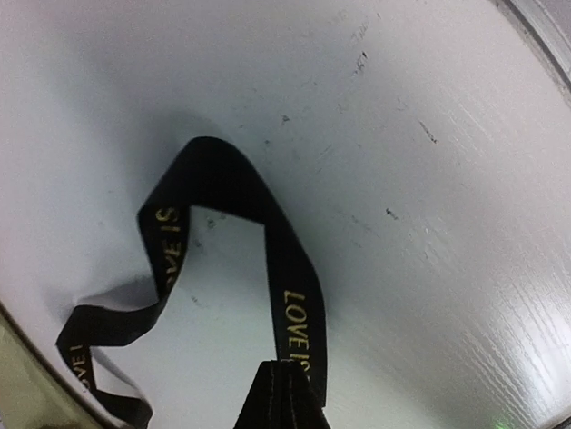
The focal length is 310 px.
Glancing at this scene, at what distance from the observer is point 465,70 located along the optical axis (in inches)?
3.35

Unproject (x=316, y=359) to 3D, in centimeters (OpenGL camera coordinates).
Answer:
(1.5, -6.9, -13.7)

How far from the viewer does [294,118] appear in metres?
0.10

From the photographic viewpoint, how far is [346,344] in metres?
0.13

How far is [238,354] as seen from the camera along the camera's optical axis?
5.89 inches

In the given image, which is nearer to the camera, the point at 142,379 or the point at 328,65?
the point at 328,65

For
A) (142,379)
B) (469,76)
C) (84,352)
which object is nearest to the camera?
(469,76)

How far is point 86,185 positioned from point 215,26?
94mm

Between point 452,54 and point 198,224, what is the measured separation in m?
0.12

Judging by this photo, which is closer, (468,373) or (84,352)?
(468,373)

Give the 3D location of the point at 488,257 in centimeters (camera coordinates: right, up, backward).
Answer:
(8.2, -1.7, -10.7)

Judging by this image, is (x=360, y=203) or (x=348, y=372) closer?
(x=360, y=203)

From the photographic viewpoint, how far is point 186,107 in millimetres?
107

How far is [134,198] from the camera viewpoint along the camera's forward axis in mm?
126

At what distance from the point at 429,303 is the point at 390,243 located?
1.36 inches

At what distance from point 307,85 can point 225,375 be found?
0.15 meters

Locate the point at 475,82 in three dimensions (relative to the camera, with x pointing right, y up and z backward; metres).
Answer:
(0.064, 0.044, -0.086)

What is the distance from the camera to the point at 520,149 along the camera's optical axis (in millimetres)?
90

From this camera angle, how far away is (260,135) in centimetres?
10.7

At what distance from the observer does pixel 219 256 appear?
12.8cm

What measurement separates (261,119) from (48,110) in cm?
11.2

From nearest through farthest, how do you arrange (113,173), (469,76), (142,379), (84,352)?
(469,76) < (113,173) < (84,352) < (142,379)

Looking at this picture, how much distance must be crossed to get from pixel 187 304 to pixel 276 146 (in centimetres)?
8.7
